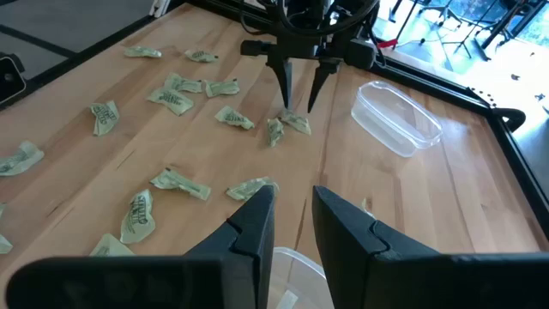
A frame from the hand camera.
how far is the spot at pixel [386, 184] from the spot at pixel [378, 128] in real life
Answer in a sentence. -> I get 10.5 centimetres.
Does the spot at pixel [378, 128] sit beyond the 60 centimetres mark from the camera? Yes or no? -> no
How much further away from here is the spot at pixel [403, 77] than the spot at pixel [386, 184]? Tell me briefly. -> 22.6 centimetres behind.
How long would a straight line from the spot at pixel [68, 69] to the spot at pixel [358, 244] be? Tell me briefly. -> 46.3 centimetres or so.
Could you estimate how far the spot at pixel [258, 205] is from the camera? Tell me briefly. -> Approximately 8.7 centimetres.
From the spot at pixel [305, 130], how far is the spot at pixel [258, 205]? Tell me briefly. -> 34.9 centimetres or so.
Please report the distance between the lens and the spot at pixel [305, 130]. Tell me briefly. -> Roughly 42.8 centimetres from the viewpoint.
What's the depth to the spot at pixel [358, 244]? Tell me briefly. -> Somewhere near 6.8 centimetres.
